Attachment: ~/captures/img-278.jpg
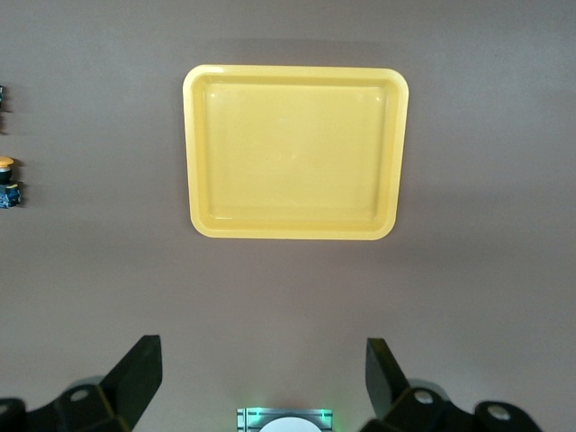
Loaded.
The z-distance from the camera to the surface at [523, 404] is 71 cm.
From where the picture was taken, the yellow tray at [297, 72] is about 51 cm away.
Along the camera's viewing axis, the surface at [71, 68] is 53 cm out.
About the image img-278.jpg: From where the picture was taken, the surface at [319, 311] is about 65 cm away.
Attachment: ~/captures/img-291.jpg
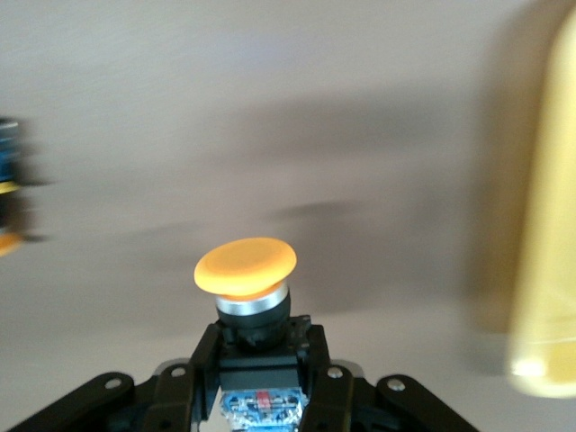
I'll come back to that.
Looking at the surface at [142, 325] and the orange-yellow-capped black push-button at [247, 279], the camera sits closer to the orange-yellow-capped black push-button at [247, 279].
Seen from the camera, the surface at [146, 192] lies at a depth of 21 cm.
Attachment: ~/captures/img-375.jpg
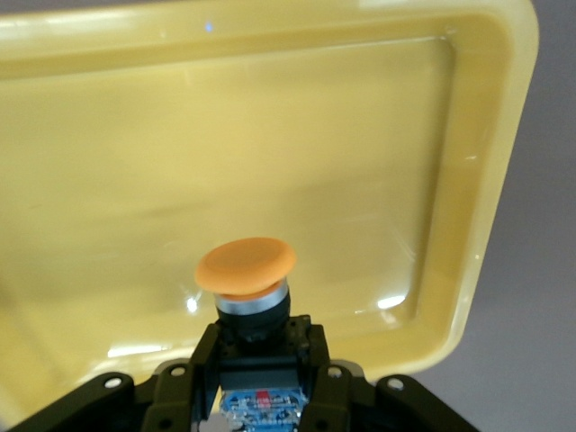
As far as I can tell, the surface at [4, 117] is 17 cm from the camera.
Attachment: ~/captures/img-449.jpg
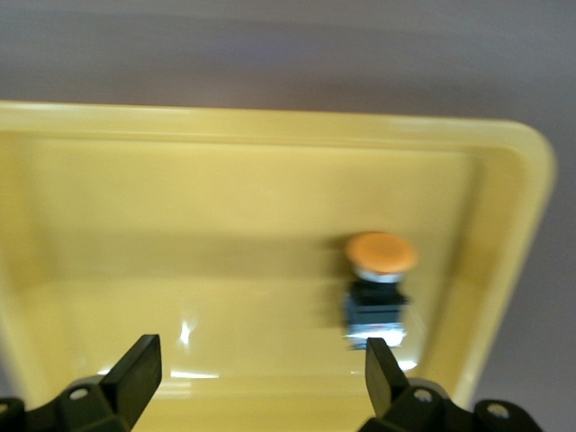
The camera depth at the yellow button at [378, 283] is 22 cm.
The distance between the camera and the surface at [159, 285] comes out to 25 cm.
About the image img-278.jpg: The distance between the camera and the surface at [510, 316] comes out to 65 cm.
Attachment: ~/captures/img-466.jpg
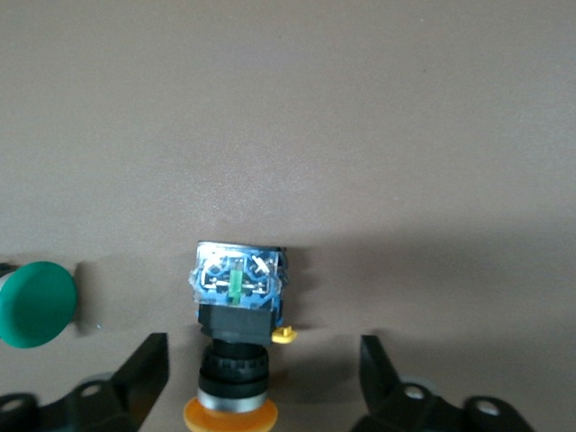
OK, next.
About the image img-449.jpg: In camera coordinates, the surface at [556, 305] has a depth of 28 cm.
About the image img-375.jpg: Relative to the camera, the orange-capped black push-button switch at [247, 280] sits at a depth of 12 cm.
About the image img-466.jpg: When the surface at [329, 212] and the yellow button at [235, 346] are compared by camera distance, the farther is the surface at [329, 212].
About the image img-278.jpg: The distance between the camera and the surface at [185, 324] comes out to 65 cm.
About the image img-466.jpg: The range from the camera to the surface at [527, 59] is 15 cm.
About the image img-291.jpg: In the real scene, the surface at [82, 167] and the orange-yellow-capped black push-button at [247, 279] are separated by 15 cm, point to point.
